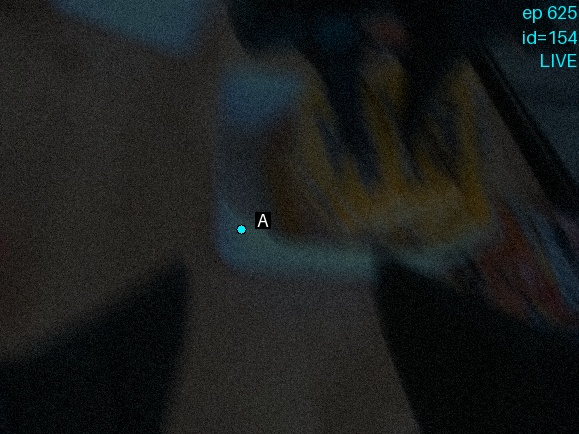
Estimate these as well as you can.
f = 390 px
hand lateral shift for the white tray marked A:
Left by 0.4 inches
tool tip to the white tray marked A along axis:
5.2 inches
